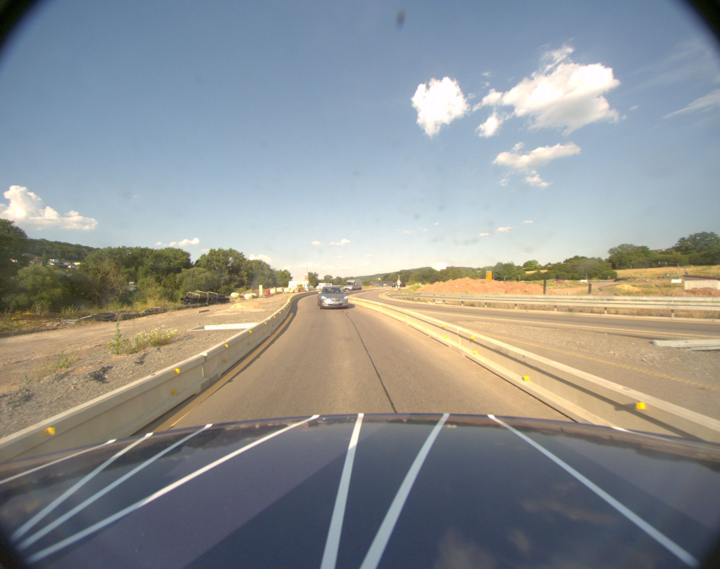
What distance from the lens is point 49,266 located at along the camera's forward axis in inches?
3073

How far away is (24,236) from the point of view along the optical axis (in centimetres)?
7756

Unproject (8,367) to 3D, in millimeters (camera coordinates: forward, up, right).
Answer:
(6415, -2019, -8950)

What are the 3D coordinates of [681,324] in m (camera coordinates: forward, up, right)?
(9.90, -1.43, 12.53)

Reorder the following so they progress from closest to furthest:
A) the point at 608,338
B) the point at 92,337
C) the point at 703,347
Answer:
the point at 703,347
the point at 608,338
the point at 92,337

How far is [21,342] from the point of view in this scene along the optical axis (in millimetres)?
9779

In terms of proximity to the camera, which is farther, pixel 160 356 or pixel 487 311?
pixel 487 311

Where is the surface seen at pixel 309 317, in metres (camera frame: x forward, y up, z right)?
(12.76, -1.53, -2.62)

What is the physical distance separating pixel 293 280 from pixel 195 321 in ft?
215

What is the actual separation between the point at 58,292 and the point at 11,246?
61.1 ft

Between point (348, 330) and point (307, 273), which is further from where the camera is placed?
point (307, 273)

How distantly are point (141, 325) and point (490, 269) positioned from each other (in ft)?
258

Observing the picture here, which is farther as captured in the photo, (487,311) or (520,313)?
(487,311)

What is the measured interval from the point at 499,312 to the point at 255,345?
1330 centimetres

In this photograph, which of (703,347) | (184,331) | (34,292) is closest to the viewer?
(703,347)

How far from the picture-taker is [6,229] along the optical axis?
7606 cm

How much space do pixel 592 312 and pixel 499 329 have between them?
965 centimetres

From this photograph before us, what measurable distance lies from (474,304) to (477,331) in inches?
476

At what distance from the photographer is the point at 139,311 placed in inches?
791

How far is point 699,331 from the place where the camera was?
27.1 feet

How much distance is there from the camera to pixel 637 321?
35.6 ft

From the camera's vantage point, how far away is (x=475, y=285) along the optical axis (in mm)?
48590

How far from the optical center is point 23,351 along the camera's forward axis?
26.5 ft
